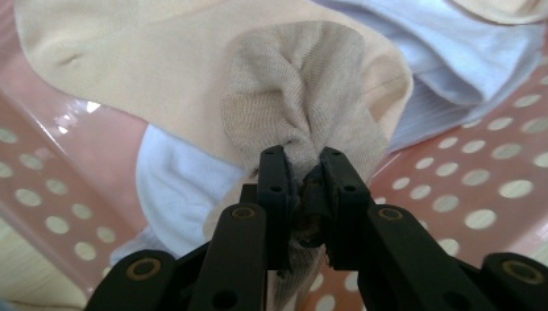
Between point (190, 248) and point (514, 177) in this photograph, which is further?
point (190, 248)

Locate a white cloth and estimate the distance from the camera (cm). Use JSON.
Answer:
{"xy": [179, 189], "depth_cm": 14.1}

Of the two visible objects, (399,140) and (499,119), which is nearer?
(499,119)

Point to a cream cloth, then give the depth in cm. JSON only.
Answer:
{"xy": [148, 57], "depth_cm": 13.7}

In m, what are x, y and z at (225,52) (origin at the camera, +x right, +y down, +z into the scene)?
(-0.022, -0.047, 0.130)

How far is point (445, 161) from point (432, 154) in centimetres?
1.1

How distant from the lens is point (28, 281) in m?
0.154

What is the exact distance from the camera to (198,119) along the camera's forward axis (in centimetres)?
13.8

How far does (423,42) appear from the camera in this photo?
11.8cm

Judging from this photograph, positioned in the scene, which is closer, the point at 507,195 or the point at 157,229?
the point at 507,195

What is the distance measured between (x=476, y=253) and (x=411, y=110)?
77mm

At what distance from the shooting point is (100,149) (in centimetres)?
14.5

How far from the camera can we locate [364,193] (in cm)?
7.1

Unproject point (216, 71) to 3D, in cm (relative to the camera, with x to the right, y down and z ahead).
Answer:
(-2.7, -3.9, 13.2)

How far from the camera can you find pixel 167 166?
0.466ft

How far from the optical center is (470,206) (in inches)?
3.91

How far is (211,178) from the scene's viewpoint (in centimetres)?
14.2

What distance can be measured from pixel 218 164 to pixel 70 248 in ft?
0.224

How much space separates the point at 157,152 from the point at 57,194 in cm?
4.5
